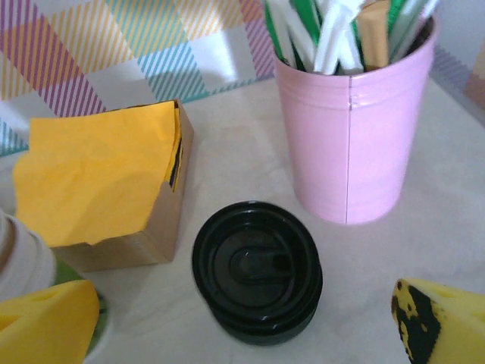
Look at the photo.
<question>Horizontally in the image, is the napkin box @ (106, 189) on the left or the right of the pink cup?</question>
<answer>left</answer>
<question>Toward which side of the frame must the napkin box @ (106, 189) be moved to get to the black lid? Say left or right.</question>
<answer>right</answer>
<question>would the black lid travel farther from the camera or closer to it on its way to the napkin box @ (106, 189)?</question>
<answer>farther</answer>
